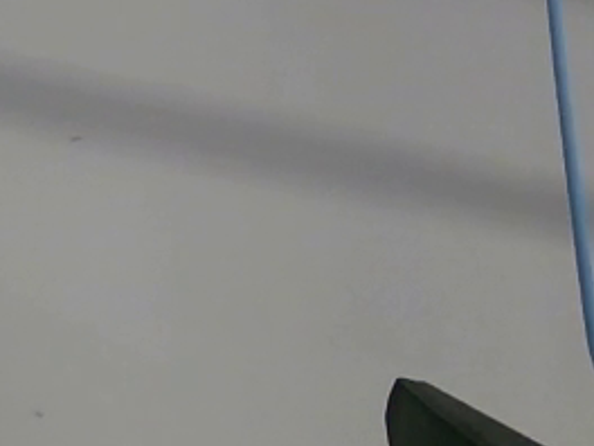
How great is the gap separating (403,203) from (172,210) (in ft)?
0.53

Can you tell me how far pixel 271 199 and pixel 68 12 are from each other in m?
0.19

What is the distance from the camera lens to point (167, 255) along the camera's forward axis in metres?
0.53

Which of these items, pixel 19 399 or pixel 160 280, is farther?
pixel 160 280

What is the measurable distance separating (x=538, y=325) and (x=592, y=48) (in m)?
0.27

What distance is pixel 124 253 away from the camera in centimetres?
52.4

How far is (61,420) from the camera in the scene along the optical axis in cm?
46.0

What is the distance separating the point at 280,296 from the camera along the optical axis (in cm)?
54.7

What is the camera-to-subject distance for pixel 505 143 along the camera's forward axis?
2.224 ft

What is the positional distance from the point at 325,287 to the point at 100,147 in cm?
16.7

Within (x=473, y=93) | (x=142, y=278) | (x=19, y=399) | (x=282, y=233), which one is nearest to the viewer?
(x=19, y=399)

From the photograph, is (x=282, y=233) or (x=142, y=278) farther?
(x=282, y=233)

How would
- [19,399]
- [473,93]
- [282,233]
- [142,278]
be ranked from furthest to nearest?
1. [473,93]
2. [282,233]
3. [142,278]
4. [19,399]

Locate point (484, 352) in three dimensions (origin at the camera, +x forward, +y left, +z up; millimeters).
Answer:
(579, -116, -82)

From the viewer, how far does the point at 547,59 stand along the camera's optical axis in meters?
0.74

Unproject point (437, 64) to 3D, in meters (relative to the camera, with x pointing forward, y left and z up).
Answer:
(0.696, -0.101, 0.116)

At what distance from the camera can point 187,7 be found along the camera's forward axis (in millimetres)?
641

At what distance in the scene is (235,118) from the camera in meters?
0.60

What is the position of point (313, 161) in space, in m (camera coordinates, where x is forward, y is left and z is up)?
(0.609, -0.009, 0.041)

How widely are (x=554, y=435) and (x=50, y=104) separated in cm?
37.7

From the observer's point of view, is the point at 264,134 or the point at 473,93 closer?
the point at 264,134

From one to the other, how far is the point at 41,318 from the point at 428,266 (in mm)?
255

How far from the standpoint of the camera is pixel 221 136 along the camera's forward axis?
0.59 m
